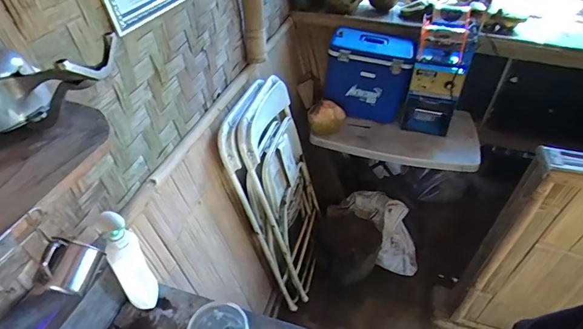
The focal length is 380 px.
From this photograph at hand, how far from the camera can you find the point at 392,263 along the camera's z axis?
1824 mm

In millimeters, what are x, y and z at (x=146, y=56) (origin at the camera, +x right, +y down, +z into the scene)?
(-351, -261, 908)

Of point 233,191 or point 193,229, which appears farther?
point 233,191

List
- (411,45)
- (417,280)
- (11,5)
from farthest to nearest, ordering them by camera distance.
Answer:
(417,280), (411,45), (11,5)

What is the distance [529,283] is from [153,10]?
1508 mm

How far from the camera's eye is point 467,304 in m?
1.496

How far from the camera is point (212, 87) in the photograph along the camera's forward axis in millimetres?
1218

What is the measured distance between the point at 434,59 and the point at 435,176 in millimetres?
774

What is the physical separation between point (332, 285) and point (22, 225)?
1.605 meters

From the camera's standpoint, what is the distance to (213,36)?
1.196 metres

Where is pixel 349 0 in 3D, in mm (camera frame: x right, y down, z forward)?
(282, -798, 1831)

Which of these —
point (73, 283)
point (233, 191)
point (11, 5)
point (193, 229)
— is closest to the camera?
point (73, 283)

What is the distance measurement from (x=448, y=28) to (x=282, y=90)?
27.21 inches

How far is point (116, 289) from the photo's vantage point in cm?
75.8

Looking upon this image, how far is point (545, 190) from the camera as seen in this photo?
1075mm

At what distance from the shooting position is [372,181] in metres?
1.983

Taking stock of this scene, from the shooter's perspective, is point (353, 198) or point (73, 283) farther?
point (353, 198)

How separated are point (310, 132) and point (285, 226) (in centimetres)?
43.0

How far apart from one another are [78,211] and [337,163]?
1247 mm

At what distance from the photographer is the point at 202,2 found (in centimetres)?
112.2

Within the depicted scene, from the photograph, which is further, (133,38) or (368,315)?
(368,315)

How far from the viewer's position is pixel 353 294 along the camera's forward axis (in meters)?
1.786

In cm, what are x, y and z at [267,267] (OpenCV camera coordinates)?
(-9.5, 40.7, 149.1)
